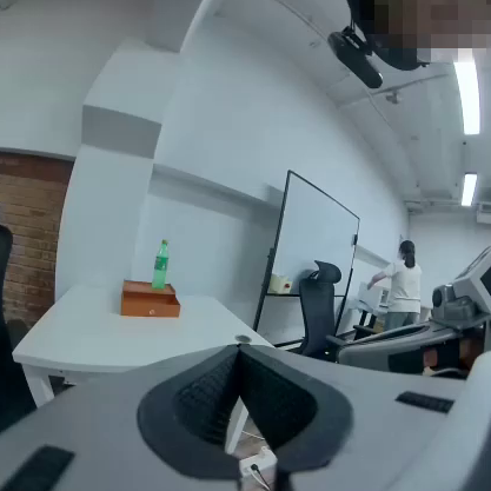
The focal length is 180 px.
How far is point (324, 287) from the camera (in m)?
1.376
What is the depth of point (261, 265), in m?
1.520
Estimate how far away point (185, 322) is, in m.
0.696
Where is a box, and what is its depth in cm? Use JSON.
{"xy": [133, 307], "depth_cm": 61.4}
